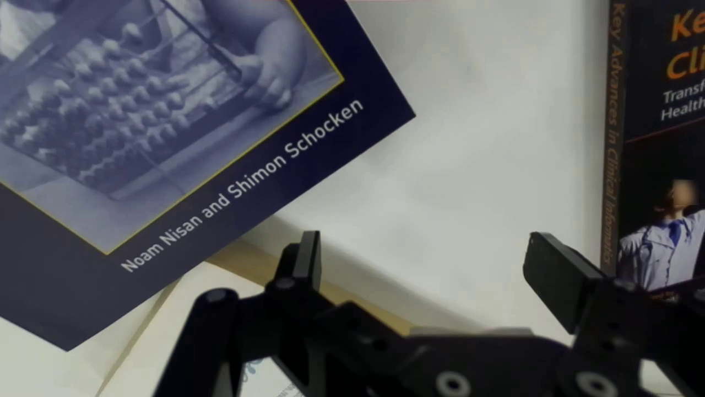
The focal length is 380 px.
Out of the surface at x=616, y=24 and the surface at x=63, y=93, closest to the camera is the surface at x=63, y=93.
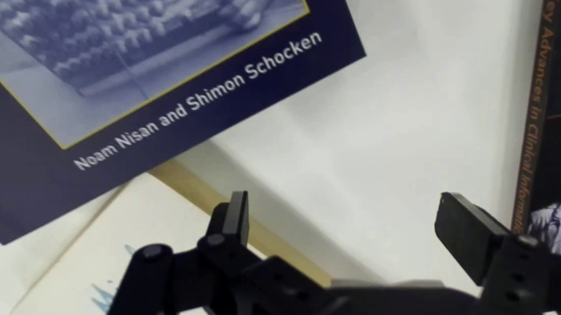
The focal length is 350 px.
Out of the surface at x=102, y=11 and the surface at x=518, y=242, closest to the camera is the surface at x=518, y=242.
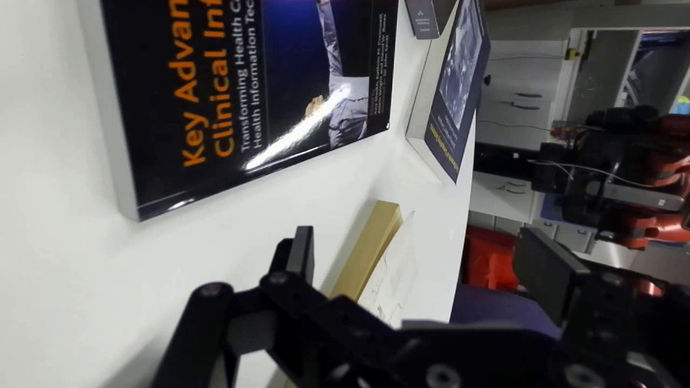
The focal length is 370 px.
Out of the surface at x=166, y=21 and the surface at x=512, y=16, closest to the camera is the surface at x=166, y=21.
